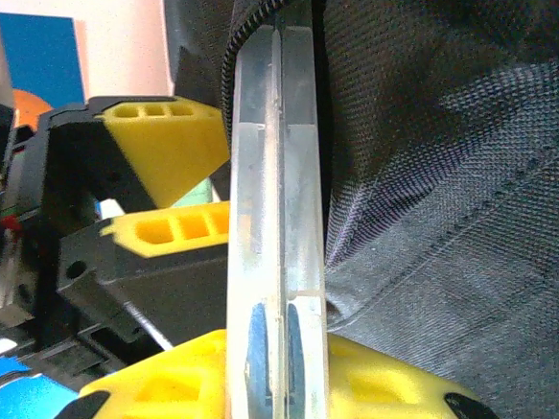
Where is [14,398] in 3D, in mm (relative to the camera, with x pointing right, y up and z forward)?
(-404, -289, 557)

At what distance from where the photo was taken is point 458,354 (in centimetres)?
12.8

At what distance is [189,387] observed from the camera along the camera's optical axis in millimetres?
72

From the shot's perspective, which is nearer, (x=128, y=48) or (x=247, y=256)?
(x=247, y=256)

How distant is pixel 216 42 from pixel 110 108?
0.069 m

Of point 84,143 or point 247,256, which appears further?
point 84,143

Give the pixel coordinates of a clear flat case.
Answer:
(278,177)

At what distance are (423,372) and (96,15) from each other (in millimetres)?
705

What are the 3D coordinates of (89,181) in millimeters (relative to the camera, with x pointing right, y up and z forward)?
(-87, 13, 171)

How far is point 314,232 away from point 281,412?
31mm

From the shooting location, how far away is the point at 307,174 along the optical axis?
0.076 meters

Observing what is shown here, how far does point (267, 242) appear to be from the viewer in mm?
70

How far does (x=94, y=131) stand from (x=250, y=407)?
139 millimetres

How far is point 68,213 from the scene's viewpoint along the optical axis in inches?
5.48

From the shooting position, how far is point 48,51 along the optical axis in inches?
22.57

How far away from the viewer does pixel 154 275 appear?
0.100 m

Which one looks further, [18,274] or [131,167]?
[131,167]

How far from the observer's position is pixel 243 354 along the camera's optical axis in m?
0.062

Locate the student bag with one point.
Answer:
[446,177]
